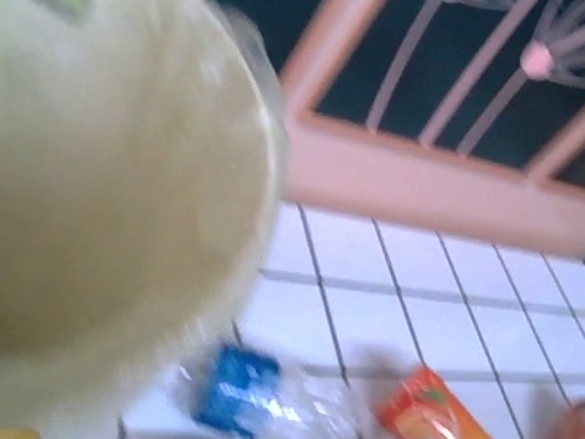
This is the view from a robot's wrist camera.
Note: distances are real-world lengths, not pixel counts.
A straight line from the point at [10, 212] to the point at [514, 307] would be 59.8 centimetres long.
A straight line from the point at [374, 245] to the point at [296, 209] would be 9.9 centimetres long.
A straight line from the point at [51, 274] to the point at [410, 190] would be 46.0 centimetres long.
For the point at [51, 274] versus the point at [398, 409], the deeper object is the point at [398, 409].
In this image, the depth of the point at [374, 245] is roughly 70.4 centimetres.
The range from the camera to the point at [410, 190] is 72.7 centimetres.
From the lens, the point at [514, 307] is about 75.6 centimetres away.
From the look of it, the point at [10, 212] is 35.1 centimetres from the camera.
